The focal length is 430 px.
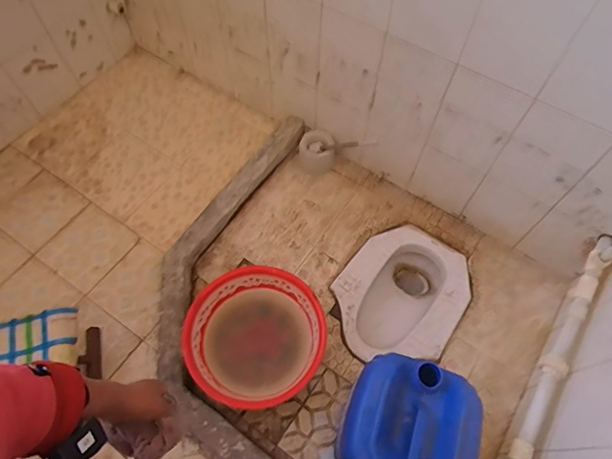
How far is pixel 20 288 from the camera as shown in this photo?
4.306 ft

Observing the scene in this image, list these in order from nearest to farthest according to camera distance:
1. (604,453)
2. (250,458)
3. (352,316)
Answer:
(604,453) → (250,458) → (352,316)

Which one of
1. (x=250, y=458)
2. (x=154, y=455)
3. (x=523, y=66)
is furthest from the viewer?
(x=250, y=458)

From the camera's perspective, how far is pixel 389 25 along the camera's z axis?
1.078 meters

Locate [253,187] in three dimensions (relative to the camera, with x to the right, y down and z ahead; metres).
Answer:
(-0.177, -0.143, 1.440)

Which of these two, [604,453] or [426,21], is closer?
[604,453]

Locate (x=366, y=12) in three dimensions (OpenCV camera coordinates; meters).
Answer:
(0.156, -0.557, 1.094)

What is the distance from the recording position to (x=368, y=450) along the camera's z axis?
79.3 cm

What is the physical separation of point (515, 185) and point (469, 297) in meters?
0.357

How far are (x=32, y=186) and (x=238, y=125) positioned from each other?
0.751m

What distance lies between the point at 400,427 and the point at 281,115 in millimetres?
1112

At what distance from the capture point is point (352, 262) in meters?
1.369

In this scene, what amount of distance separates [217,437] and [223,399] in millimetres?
88

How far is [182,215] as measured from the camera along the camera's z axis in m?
1.451

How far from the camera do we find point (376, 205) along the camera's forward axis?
57.95 inches

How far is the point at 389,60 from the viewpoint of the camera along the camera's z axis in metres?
1.144

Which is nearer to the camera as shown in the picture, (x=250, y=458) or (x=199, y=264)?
(x=250, y=458)

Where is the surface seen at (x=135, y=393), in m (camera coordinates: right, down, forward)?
(-0.225, 0.217, 0.564)

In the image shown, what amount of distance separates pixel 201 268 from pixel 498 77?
98.0 cm

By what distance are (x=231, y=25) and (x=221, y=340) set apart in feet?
3.304

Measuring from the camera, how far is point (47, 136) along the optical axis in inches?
61.84

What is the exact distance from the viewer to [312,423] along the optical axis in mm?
1155

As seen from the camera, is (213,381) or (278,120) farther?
(278,120)
